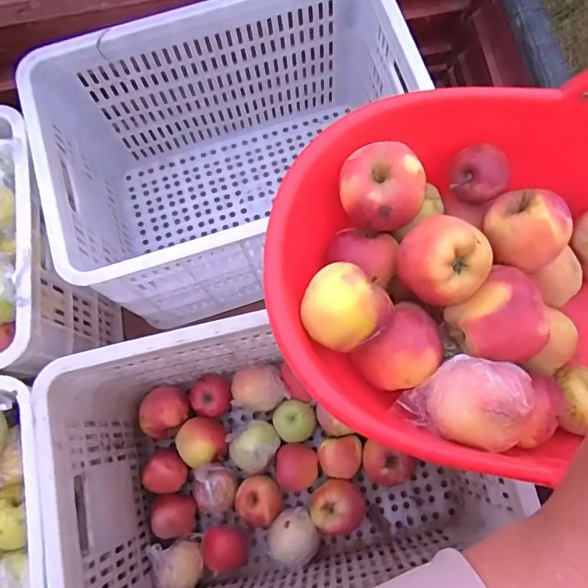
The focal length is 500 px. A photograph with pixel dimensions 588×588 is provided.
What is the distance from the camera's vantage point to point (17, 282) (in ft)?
1.981

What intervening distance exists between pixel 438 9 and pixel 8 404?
0.876 m

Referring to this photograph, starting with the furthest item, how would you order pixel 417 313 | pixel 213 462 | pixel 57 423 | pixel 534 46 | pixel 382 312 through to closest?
pixel 213 462, pixel 534 46, pixel 57 423, pixel 417 313, pixel 382 312

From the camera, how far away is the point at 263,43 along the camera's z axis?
775mm

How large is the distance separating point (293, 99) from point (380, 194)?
1.908 feet

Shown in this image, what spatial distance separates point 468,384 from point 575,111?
26.0cm

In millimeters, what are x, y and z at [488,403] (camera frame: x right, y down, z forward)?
(154, 87, 384)

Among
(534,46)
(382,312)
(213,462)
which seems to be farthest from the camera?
(213,462)

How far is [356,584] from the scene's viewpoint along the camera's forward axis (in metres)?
0.591

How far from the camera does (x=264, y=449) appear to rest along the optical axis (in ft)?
2.450

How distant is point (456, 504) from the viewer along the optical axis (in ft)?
2.535

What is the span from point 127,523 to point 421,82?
2.371ft

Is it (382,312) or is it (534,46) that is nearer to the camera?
(382,312)

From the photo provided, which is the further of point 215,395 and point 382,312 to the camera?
point 215,395

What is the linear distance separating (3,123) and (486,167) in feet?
1.988

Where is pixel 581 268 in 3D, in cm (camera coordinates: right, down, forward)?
(29.8, -2.7, 50.2)

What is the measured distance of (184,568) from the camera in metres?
0.722

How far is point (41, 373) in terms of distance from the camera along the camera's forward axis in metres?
0.577

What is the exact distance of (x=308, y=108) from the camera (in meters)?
0.950

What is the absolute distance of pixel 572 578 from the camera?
222 mm

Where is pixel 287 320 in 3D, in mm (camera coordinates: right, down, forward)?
(-5, 21, 392)

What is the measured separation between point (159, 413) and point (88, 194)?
1.140 ft

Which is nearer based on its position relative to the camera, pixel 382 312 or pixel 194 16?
pixel 382 312
